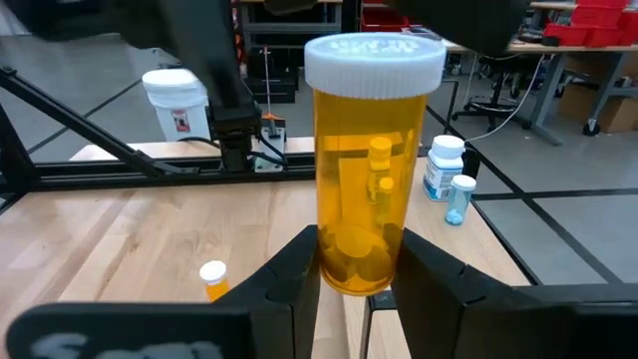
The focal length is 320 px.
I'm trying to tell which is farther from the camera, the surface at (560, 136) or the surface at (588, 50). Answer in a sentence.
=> Measured from the camera, the farther of the surface at (560, 136) and the surface at (588, 50) is the surface at (560, 136).
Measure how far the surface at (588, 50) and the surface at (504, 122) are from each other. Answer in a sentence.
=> Going straight from the surface at (588, 50) to the surface at (504, 122) covers 0.79 m.
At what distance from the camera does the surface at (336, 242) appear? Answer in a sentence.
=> From where the picture was taken, the surface at (336, 242) is about 0.09 m away.
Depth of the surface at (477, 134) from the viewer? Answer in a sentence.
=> The distance from the camera to the surface at (477, 134) is 2.84 m.
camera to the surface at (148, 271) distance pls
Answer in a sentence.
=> The camera is separated from the surface at (148, 271) by 0.40 m.
